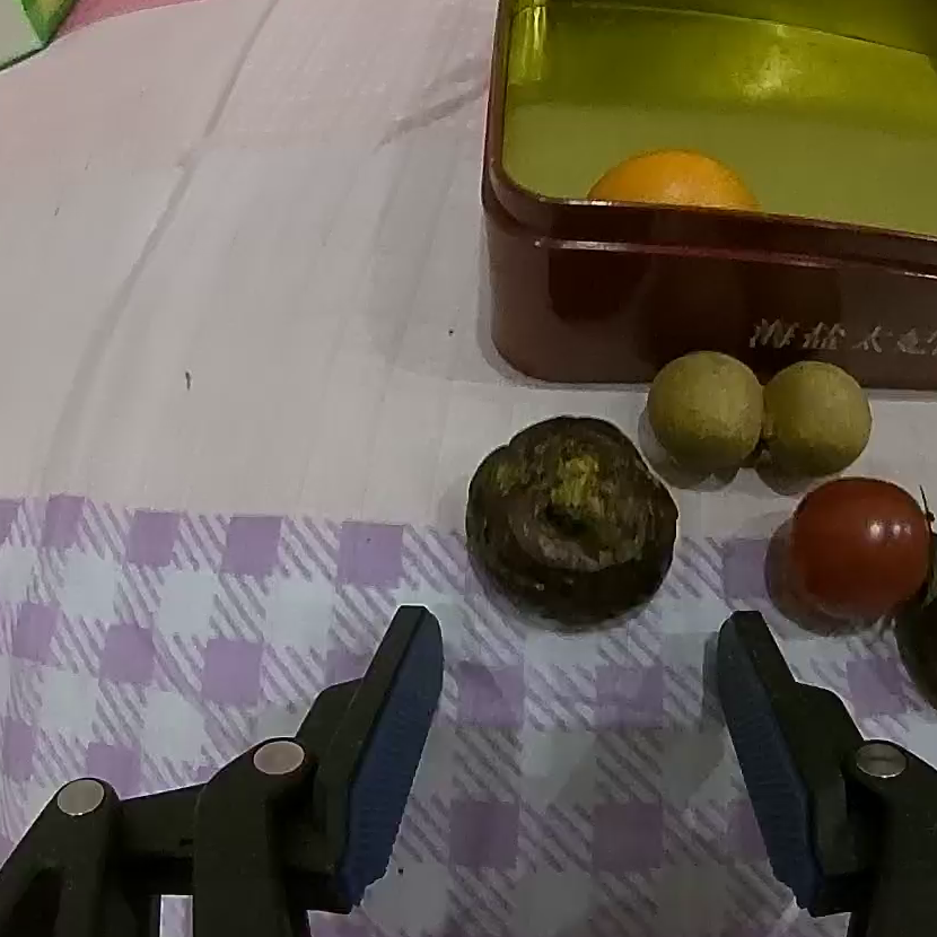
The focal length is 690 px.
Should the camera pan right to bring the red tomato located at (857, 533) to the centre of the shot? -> yes
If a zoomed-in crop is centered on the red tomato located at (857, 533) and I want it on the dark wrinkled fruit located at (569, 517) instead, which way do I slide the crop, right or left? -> left
